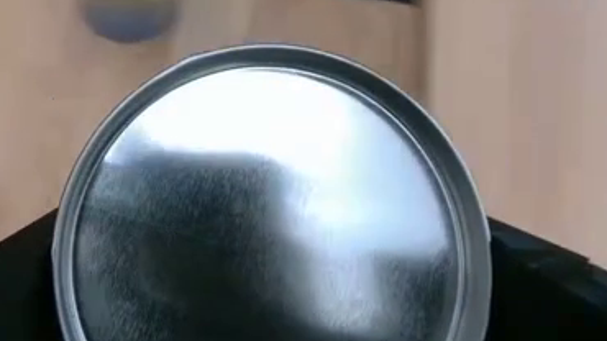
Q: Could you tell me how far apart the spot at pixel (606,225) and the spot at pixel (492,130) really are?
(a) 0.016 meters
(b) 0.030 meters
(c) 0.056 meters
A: c
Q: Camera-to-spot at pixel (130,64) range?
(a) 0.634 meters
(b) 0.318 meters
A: b
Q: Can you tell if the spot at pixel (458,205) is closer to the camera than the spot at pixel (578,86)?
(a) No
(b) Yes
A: b
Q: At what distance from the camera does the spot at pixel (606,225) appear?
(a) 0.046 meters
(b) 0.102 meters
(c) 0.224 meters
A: c
